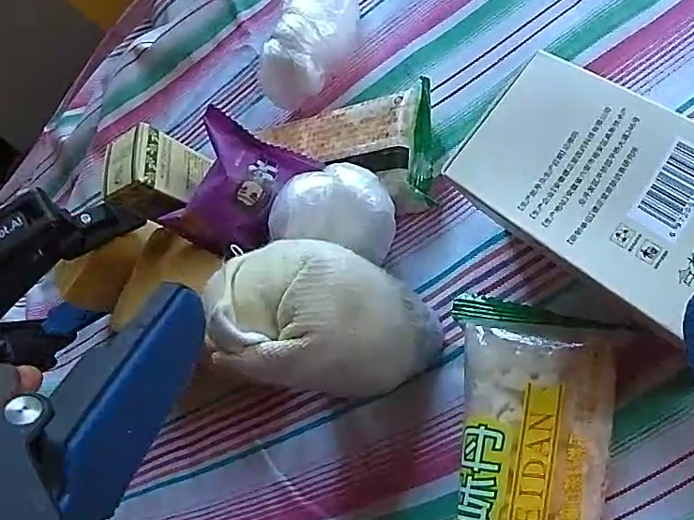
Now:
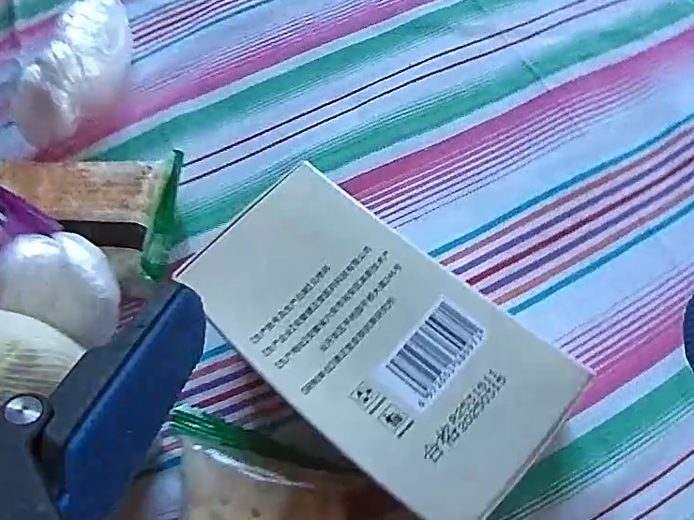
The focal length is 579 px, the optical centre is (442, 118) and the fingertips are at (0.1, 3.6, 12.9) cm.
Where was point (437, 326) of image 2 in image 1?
[677, 163]
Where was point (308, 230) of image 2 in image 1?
[553, 104]
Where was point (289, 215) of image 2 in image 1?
[534, 95]
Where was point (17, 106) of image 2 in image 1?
[264, 79]
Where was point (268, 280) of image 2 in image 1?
[526, 155]
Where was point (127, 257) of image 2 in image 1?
[394, 177]
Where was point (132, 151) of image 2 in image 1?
[380, 89]
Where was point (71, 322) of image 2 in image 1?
[353, 236]
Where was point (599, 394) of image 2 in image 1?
out of view
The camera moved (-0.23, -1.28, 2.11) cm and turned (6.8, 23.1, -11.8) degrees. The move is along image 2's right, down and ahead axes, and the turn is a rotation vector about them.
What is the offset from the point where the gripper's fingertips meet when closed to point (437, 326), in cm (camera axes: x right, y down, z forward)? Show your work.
In image 1: (677, 163)
Lens distortion: noticeable, but triangulation still works here
Without the rotation = (677, 163) rotated by (-6.8, -23.1, 11.8) degrees = (415, 249)
Disparity in y = 249 - 326 = -77 px
Pixels from centre = 249 - 118 = 131 px
Depth = (focal length × move down - pixels from centre × move ahead) / disparity = (579 × (-1.28) - 131 × 2.11) / (-77) = (-741.12 - 276.41) / (-77) = -1017.53 / (-77) = 13.2 cm
Right of the camera ≈ -0.1 cm
Down from the camera ≈ 5.0 cm
Offset = (right, down, depth) - fingertips = (-0.1, 5.0, 13.2) - (0.1, 3.6, 12.9) = (-0.2, 1.4, 0.3) cm
Between the fingers? maybe
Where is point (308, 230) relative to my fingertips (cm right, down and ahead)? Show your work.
In image 1: (553, 104)
Lens distortion: small
Without the rotation = (553, 104) rotated by (-6.8, -23.1, 11.8) degrees = (311, 172)
Disparity in y = 172 - 230 = -58 px
Pixels from centre = 172 - 118 = 54 px
Depth = (focal length × move down - pixels from centre × move ahead) / disparity = (579 × (-1.28) - 54 × 2.11) / (-58) = (-741.12 - 113.94) / (-58) = -855.06 / (-58) = 14.7 cm
Right of the camera ≈ -3.5 cm
Down from the camera ≈ 3.0 cm
Offset = (right, down, depth) - fingertips = (-3.5, 3.0, 14.7) - (0.1, 3.6, 12.9) = (-3.6, -0.6, 1.8) cm
Between the fingers? no
